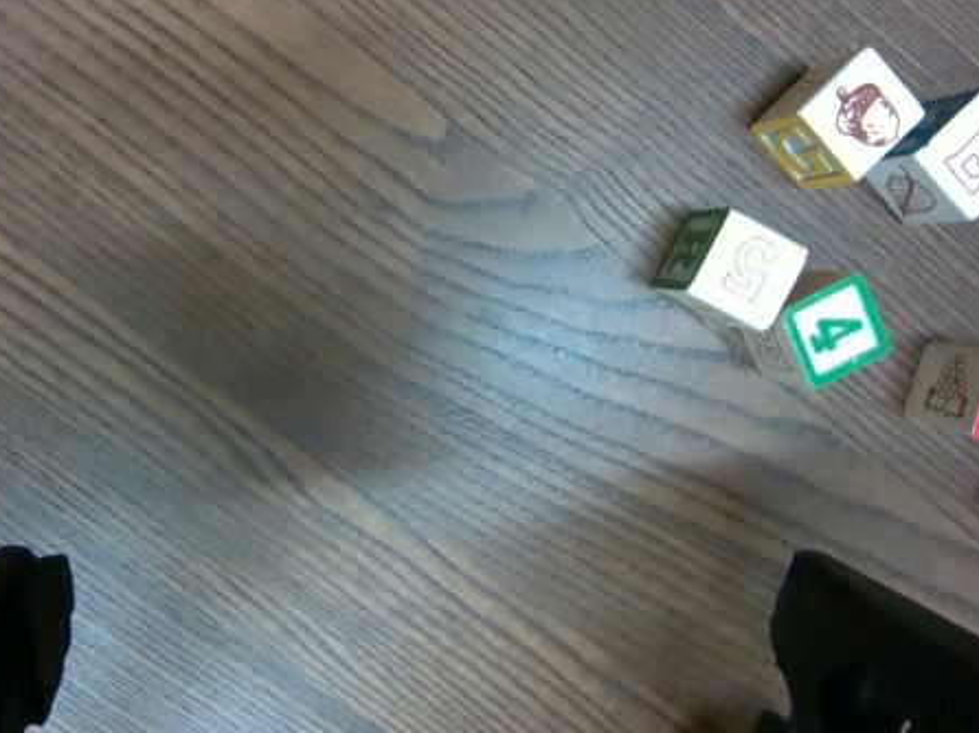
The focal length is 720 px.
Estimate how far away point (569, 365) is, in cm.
25.7
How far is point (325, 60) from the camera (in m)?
0.240
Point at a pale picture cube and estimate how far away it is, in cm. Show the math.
Position in the image: (732, 268)
Edges: (678, 239), (786, 297)
Apparent span = √((786 - 678)² + (297 - 239)²) = 123 px
Physical span ≈ 3.9 cm
Distance = focal length · physical span / apparent span = 720 · 3.9 / 123 = 22.8 cm
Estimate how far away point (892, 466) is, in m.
0.268
